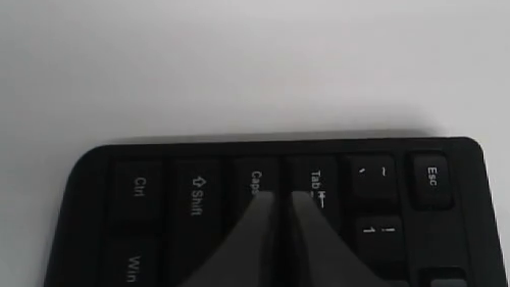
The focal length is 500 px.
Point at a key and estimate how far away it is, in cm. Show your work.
Position in the image: (196, 210)
Endpoints: (171, 221), (221, 225)
Span in pixels = √((221 - 171)² + (225 - 221)²) = 50 px
Physical span ≈ 1.6 cm
Depth = focal length · physical span / span in pixels = 500 · 1.6 / 50 = 16.0 cm
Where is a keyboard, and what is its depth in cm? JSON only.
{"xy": [148, 210], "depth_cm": 15.7}
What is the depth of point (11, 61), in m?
0.19
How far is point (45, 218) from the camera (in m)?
0.17
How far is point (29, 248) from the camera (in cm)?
16.9
